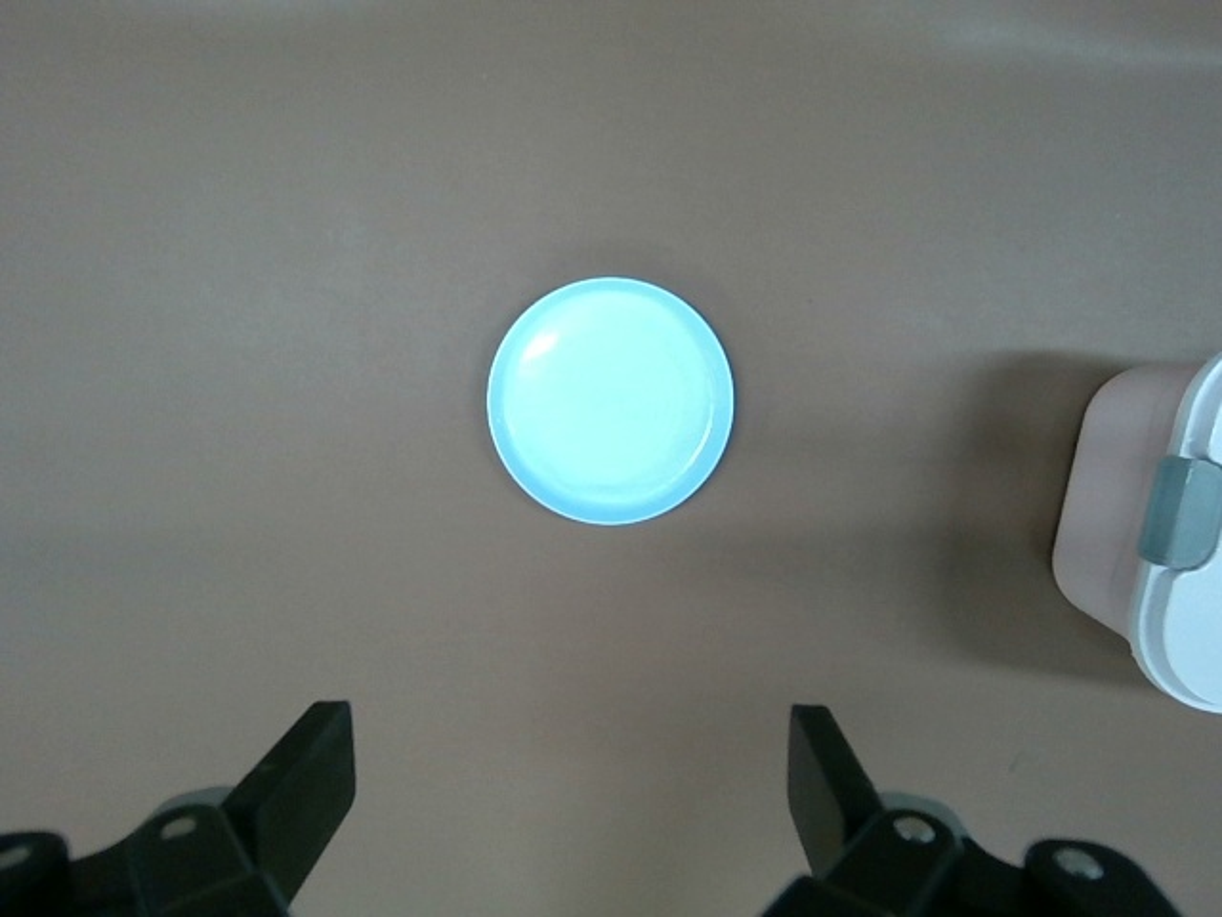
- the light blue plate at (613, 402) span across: 18.9 cm
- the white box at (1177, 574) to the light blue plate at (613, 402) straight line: 38.0 cm
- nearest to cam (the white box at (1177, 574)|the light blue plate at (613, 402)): the white box
